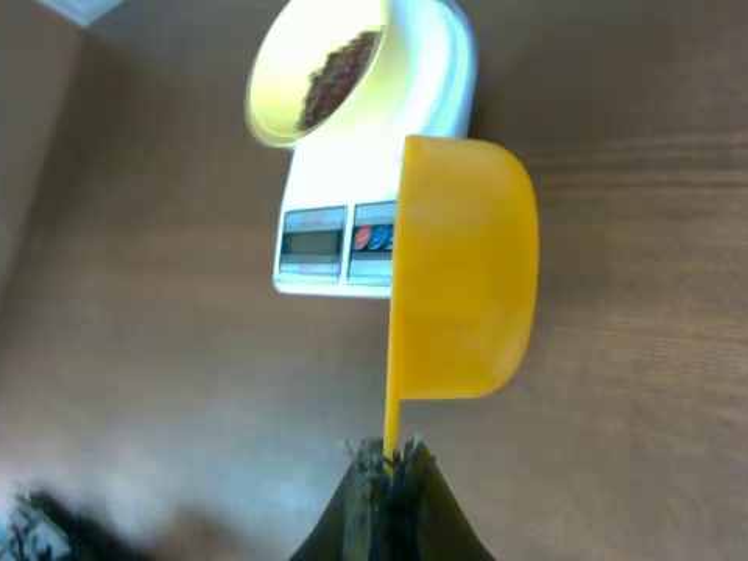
The gap from the gripper tips to the white scale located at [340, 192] is around 28.6 cm.
As shown by the wrist cam, the gripper reaches the pale yellow bowl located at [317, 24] in aim by moving up.
Depth-wise, along the approach, the small yellow scoop located at [465, 220] lies in front of the fingers by 2.5 cm.
